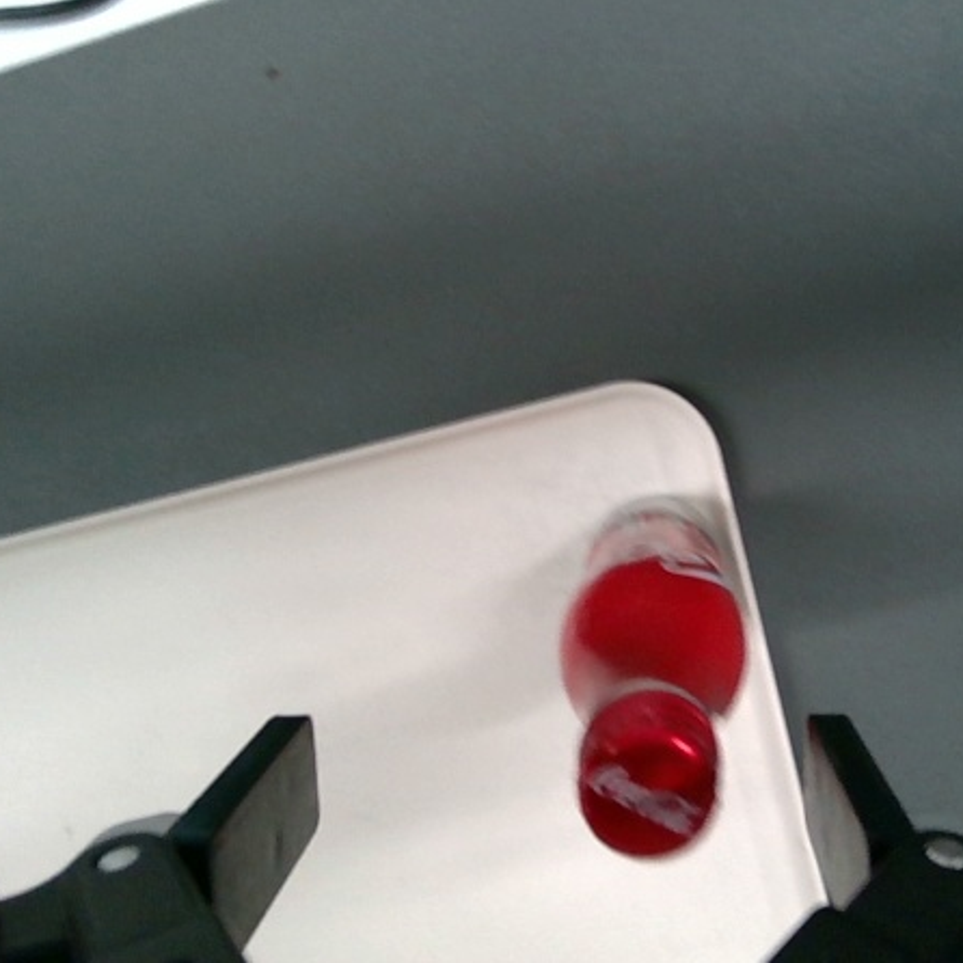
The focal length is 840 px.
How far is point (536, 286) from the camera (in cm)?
32.2
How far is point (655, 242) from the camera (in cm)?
31.9
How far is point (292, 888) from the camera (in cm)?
34.6
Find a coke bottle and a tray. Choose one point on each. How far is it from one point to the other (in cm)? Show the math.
Coke bottle: at (648, 696), depth ~ 16.7 cm
Tray: at (227, 640), depth ~ 33.7 cm
Gap across the image ~ 16.5 cm
Depth gap = 33.7 - 16.7 = 17.0 cm
Straight-line distance = sqrt(gap across the image**2 + depth gap**2) = sqrt(16.5**2 + 17.0**2) = 23.7 cm
